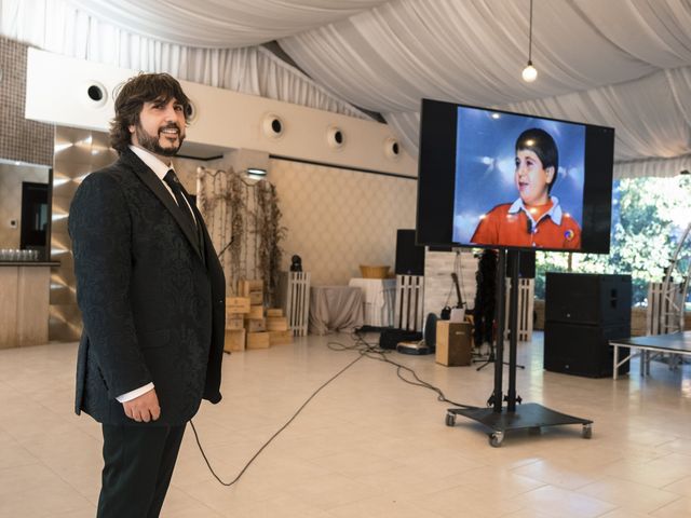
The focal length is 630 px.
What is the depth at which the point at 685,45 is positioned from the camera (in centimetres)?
684

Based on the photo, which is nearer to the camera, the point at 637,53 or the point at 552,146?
the point at 552,146

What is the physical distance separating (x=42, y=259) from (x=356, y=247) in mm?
5040

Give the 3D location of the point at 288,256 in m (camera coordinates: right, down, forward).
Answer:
(-0.91, -0.04, 10.23)

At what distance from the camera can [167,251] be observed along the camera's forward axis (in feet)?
5.60

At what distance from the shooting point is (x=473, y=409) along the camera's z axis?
15.0ft

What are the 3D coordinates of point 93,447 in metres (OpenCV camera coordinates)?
(-1.50, 1.12, 3.78)

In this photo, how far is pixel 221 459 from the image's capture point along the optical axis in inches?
143

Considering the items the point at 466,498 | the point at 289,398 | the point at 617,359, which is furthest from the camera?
the point at 617,359

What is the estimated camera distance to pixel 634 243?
37.2 ft

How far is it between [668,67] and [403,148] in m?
4.91

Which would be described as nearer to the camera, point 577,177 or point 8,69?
point 577,177

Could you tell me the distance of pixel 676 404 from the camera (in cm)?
552

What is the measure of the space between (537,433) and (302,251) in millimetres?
6451

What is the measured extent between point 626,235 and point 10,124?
9912mm

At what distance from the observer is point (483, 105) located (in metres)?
9.70

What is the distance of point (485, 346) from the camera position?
28.9ft

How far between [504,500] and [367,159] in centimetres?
852

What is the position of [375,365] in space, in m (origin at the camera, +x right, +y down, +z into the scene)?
(0.33, 1.19, 7.12)

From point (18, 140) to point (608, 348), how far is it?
24.0 feet

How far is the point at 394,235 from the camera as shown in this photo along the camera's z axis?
1173 centimetres

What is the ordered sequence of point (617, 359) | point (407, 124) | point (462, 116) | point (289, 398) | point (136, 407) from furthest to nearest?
point (407, 124)
point (617, 359)
point (289, 398)
point (462, 116)
point (136, 407)

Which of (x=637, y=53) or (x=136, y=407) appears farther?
(x=637, y=53)
